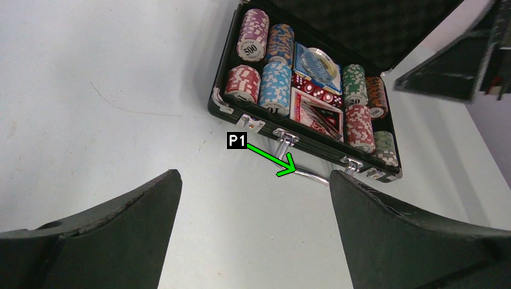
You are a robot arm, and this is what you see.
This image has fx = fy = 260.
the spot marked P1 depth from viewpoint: 12.8 in
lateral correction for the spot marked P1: right 1.9 in
